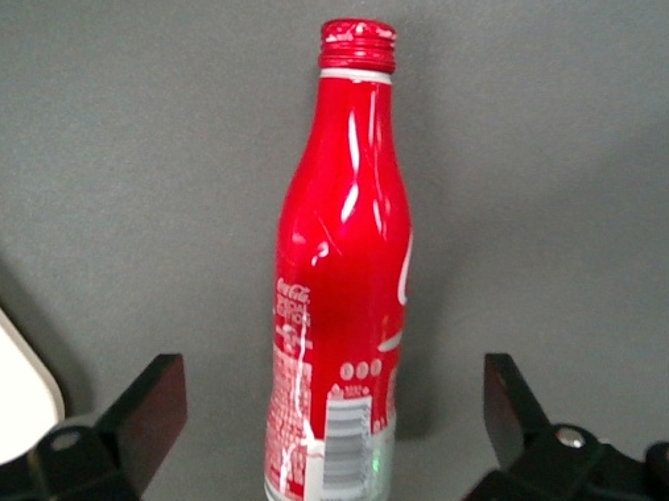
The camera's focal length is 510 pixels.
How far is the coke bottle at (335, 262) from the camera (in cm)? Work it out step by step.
True size ≈ 4.7 cm
Endpoints: (276, 259), (408, 267)
Size in pixels = sqrt((408 - 276)^2 + (267 - 259)^2) = 132 px
Distance from the camera = focal length * true size / size in pixels = 510 * 4.7 / 132 = 18.2 cm
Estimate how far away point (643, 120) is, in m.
0.21
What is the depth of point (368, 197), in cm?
17.4
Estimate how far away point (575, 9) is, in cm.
21.0
